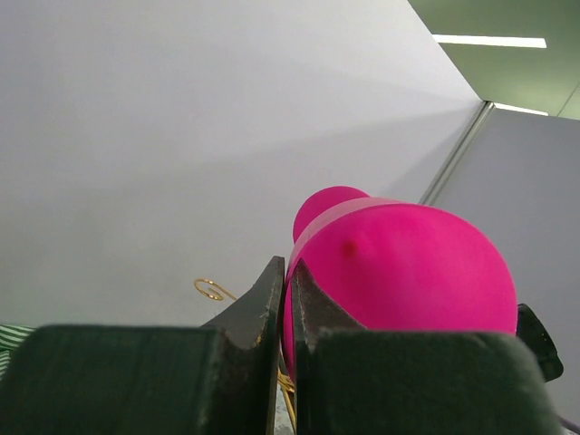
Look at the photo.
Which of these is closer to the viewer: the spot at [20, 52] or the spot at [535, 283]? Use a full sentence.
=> Comparing the spot at [20, 52] with the spot at [535, 283], the nearer to the camera is the spot at [20, 52].
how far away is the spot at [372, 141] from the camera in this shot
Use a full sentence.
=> Measured from the camera, the spot at [372, 141] is 840 mm away.
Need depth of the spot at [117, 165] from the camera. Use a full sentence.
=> The camera's distance to the spot at [117, 165] comes out to 553 mm.
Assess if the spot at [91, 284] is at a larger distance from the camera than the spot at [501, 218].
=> no
